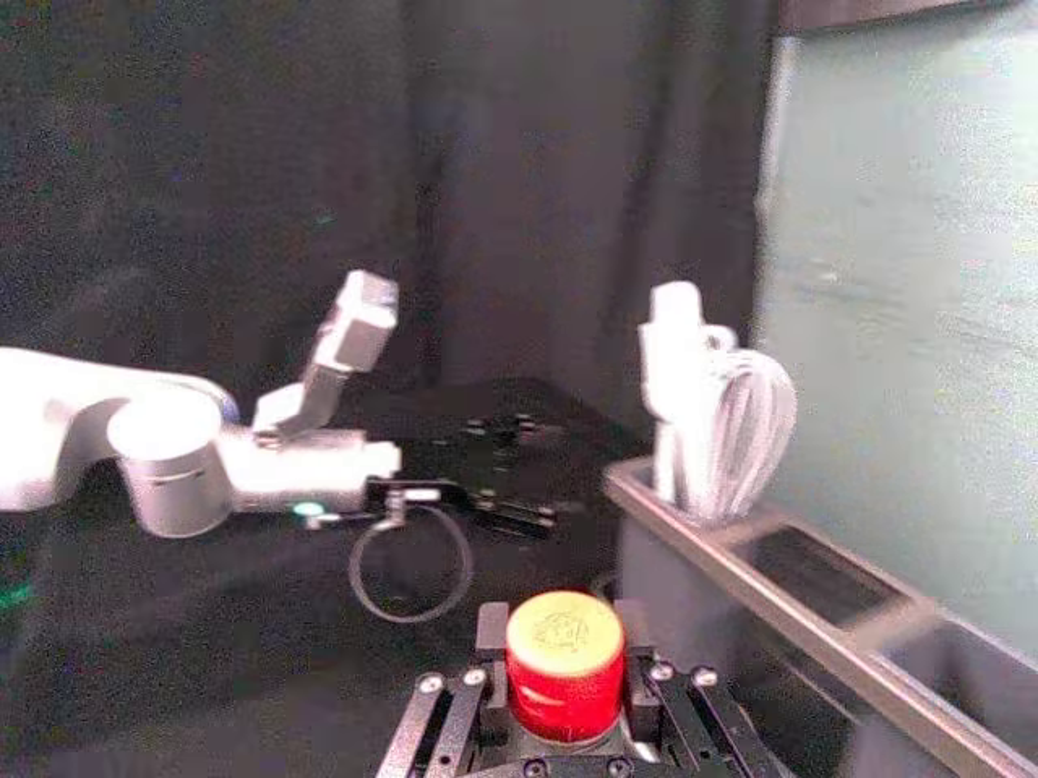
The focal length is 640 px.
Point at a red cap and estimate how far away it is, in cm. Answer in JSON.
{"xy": [563, 639], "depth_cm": 11.8}
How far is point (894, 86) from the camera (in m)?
0.734
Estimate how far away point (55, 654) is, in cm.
43.2
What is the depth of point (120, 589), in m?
0.493
